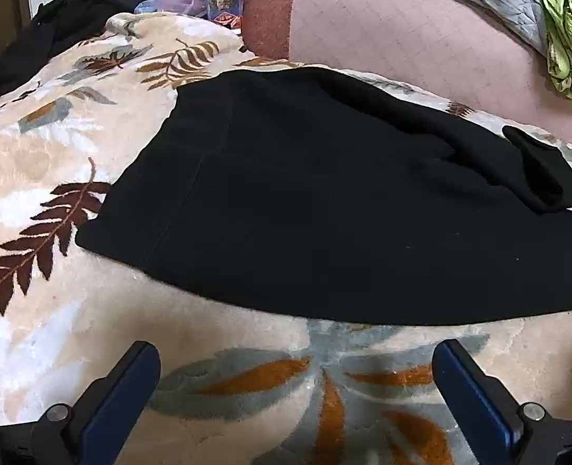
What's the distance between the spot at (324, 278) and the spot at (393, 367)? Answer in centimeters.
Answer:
5.7 centimeters
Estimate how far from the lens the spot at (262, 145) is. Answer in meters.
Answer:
0.238 meters
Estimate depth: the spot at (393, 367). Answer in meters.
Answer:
0.138 meters
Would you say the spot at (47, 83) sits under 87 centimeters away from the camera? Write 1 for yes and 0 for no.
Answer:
1
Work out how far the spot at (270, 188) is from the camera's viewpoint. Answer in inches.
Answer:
7.8 inches
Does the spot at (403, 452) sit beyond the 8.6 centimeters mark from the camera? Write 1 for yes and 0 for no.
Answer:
1
